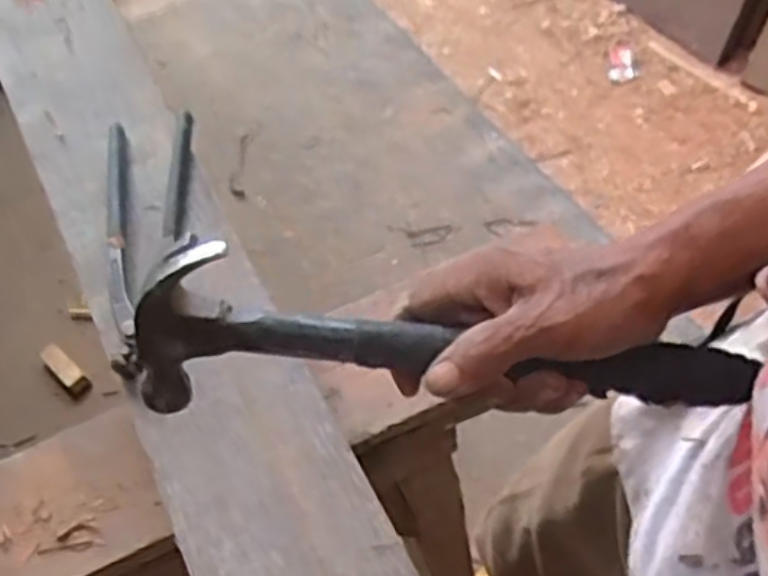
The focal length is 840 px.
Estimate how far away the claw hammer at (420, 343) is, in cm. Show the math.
Opposite edges: (139, 371), (761, 363)
Physical span across the line of sight ≈ 31.1 cm
Span in the image = √((761 − 139)² + (371 − 363)²) = 622 px
Depth = focal length × physical span / span in the image = 840 × 31.1 / 622 = 42.0 cm
